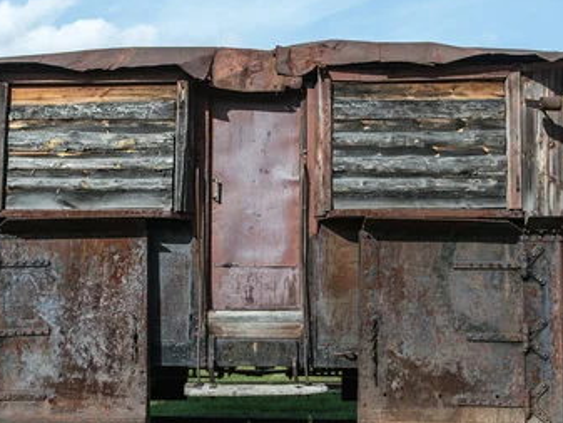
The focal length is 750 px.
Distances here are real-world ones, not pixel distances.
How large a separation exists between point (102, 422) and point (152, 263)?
1514 millimetres

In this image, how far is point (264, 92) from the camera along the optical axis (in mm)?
7395

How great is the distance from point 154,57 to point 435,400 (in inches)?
160

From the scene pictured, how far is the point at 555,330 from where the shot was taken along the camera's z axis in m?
6.73

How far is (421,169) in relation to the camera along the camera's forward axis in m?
7.05

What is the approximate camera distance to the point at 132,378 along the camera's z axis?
21.8ft

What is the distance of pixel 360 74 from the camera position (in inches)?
282

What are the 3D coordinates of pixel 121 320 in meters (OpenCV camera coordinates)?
(-1.45, 0.98, 6.71)

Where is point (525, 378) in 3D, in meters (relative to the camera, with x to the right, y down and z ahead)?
(2.12, 1.46, 6.69)

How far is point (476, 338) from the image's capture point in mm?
6731

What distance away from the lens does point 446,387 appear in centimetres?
668

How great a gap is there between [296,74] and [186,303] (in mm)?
2418

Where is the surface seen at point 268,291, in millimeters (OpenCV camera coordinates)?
(-131, 771, 7231)

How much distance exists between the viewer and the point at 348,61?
711cm

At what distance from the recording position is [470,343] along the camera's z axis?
6738mm

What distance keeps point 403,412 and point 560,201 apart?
7.86ft

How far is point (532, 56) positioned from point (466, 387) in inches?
120

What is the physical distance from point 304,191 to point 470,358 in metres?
2.12
